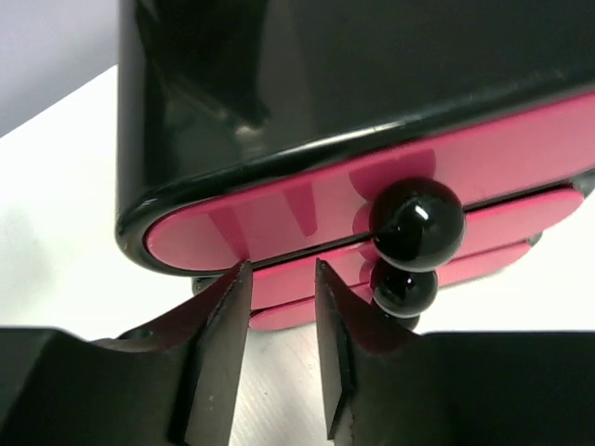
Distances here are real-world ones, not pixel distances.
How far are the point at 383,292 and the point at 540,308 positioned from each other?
0.137 metres

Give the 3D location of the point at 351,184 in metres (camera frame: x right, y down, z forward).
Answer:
(0.018, -0.014, 0.118)

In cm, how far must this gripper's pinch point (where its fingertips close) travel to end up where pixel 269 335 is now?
12.6

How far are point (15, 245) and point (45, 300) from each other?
0.072 m

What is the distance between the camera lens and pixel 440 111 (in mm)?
103

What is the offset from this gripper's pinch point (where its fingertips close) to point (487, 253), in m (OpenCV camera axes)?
(0.116, -0.002, 0.060)

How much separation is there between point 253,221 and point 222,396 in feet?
0.179

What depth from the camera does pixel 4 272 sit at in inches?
12.68

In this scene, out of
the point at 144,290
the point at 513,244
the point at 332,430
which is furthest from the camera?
the point at 144,290

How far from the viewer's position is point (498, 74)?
10.5 centimetres

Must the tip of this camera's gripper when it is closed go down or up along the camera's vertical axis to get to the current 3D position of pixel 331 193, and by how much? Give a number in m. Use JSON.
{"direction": "up", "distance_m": 0.028}

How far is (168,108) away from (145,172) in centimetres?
2.4

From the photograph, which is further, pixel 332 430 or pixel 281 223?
pixel 281 223

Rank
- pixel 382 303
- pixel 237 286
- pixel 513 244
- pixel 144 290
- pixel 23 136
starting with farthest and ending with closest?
pixel 23 136 → pixel 144 290 → pixel 513 244 → pixel 382 303 → pixel 237 286

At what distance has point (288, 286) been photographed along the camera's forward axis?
0.179 meters

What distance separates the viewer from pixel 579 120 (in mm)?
116

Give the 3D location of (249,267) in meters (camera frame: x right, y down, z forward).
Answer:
(-0.019, 0.015, 0.146)

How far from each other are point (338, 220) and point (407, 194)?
28mm

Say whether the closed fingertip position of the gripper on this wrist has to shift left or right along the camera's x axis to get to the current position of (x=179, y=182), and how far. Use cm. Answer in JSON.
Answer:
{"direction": "left", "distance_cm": 2.9}

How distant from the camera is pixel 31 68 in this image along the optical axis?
0.409m

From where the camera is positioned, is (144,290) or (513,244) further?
(144,290)

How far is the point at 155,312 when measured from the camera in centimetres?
28.2

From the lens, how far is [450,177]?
0.126 m

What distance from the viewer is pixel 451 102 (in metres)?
0.103

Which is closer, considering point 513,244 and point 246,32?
point 246,32

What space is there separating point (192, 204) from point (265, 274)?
0.062 meters

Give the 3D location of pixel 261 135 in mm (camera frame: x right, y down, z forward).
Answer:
(-11, -28, 108)
